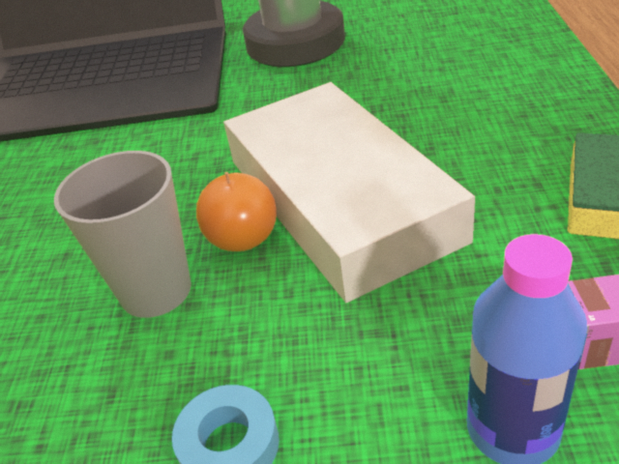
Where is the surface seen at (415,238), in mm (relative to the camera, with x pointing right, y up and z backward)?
(79, -5, -489)

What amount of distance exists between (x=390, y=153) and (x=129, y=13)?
514 millimetres

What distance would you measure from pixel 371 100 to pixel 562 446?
433 mm

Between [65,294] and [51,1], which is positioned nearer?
[65,294]

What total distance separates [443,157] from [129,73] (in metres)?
0.418

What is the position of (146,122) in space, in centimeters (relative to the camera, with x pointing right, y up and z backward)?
(-18.4, 12.4, -73.9)

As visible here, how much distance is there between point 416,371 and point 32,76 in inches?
25.72

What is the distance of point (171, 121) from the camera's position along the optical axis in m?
0.734

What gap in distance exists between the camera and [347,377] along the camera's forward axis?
443mm

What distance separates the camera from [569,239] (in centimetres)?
51.6

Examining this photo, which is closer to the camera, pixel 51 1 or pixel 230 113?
pixel 230 113

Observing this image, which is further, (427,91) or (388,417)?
(427,91)

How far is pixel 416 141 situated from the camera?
64.4 centimetres

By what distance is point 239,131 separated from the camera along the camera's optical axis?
23.83 inches

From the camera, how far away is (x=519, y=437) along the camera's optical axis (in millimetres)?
360

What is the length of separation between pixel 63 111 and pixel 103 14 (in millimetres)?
203

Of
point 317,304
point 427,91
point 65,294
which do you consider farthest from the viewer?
point 427,91

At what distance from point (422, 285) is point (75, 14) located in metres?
0.654

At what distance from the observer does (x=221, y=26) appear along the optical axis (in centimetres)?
88.5

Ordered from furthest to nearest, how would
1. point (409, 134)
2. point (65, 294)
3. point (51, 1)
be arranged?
point (51, 1) → point (409, 134) → point (65, 294)

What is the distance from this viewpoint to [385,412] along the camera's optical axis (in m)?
0.419

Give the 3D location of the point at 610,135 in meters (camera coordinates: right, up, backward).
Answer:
(0.256, 0.082, -0.556)

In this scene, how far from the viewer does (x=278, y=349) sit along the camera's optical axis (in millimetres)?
469
